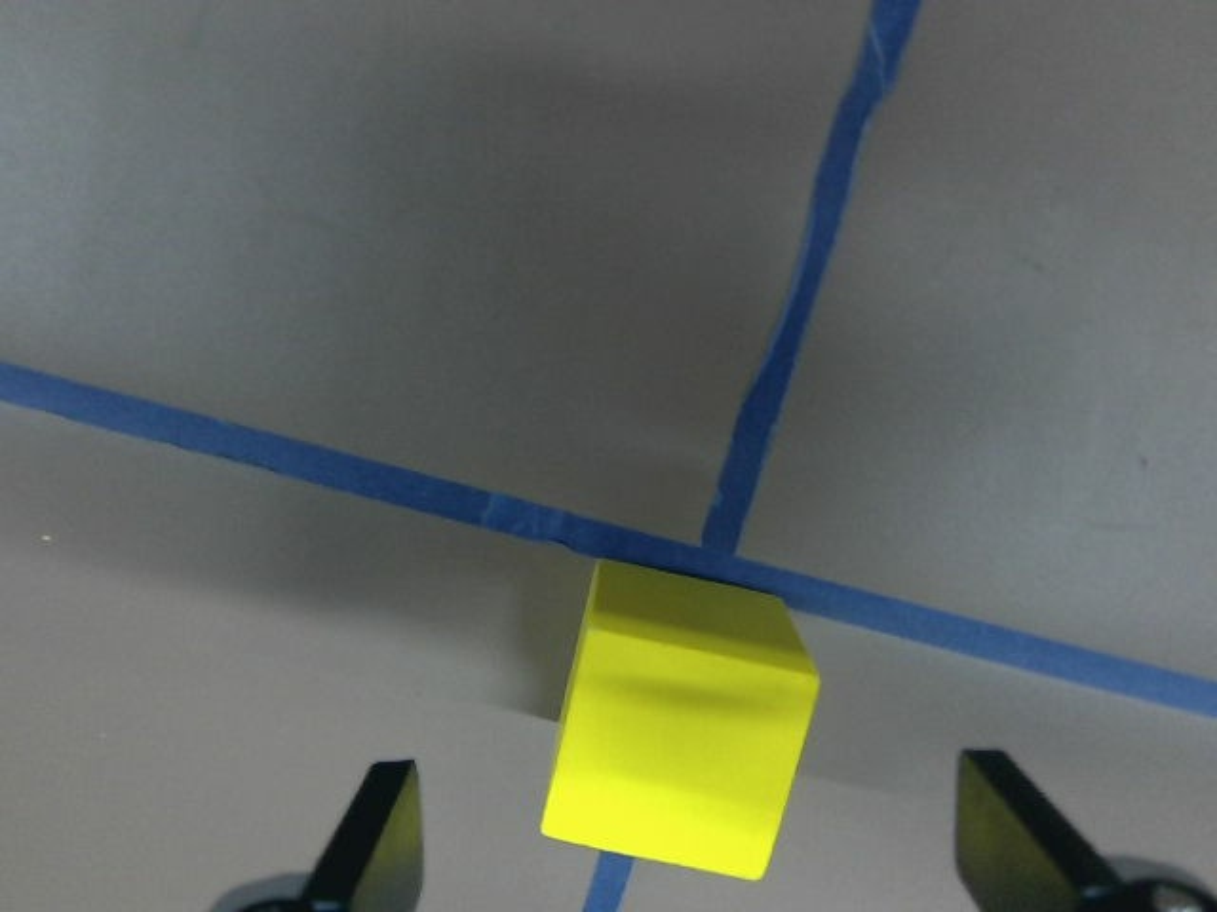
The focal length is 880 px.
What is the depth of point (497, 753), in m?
0.240
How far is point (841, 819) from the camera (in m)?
0.243
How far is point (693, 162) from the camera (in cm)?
21.2
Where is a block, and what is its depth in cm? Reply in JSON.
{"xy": [695, 683], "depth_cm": 18.2}
